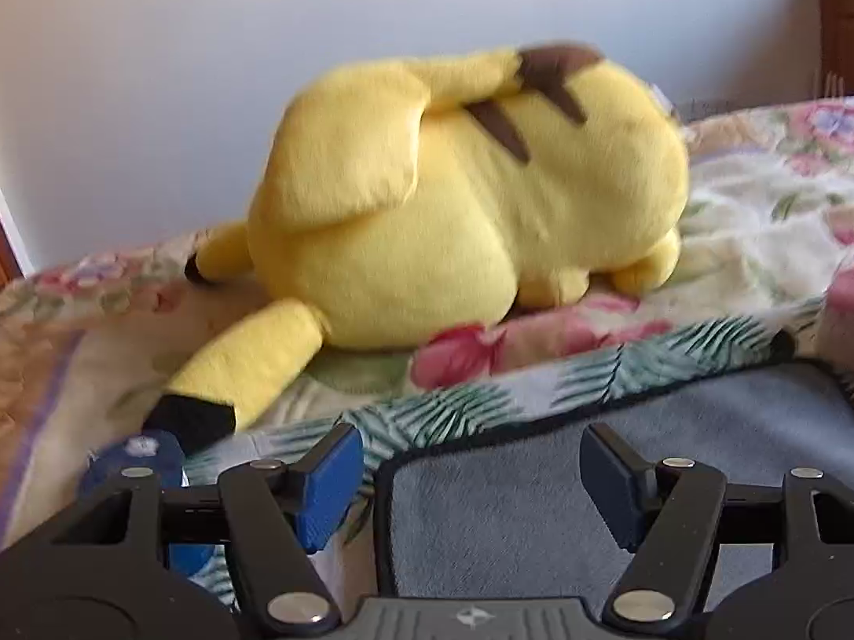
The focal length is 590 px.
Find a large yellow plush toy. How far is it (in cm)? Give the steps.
Pixel: (470, 197)
Edges: (342, 66), (432, 336)
Span in pixels = √((432 − 342)² + (336 − 66)²) = 285 px
Physical span ≈ 22.3 cm
Distance = focal length × physical span / span in pixels = 590 × 22.3 / 285 = 46.2 cm
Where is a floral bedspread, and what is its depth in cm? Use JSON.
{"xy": [824, 181], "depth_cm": 64.1}
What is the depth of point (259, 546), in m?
0.07
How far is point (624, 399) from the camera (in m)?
0.35
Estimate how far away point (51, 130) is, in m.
1.21
